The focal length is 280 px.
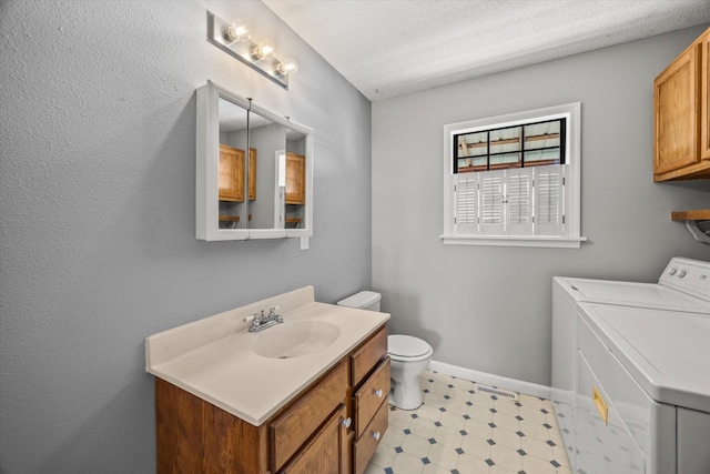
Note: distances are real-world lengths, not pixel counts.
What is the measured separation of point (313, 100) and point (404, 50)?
729 millimetres

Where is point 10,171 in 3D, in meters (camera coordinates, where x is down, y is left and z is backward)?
(-0.18, 0.92, -0.75)

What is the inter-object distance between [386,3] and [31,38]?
1.52m

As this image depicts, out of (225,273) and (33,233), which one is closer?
(33,233)

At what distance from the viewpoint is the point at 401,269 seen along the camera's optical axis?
2639mm

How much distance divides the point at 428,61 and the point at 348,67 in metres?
0.60

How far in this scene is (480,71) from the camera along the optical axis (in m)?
2.21

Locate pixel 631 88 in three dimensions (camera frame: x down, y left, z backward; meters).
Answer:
(-0.98, -1.82, -1.84)

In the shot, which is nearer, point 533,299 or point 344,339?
point 344,339

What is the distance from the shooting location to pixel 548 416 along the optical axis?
193cm

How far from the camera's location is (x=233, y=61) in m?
1.37

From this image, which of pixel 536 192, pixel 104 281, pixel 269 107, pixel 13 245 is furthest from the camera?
pixel 536 192

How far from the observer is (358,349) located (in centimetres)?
131

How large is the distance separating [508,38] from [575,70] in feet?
1.94

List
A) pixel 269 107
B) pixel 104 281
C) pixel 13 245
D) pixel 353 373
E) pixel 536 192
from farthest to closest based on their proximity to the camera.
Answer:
pixel 536 192 → pixel 269 107 → pixel 353 373 → pixel 104 281 → pixel 13 245

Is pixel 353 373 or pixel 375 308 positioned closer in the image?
pixel 353 373

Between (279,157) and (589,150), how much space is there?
2.10m

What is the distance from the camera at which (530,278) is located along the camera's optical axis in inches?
84.5

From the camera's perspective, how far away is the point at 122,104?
0.98 m

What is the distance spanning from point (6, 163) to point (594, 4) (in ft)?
8.64

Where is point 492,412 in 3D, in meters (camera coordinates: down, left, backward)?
(1.24, -0.97, -1.98)

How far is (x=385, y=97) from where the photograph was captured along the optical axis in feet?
8.60

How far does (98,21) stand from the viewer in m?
0.91
